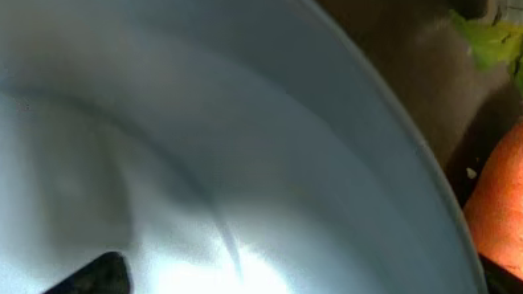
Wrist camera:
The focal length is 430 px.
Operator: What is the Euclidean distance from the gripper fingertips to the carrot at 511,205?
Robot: Estimated at 5.5 centimetres.
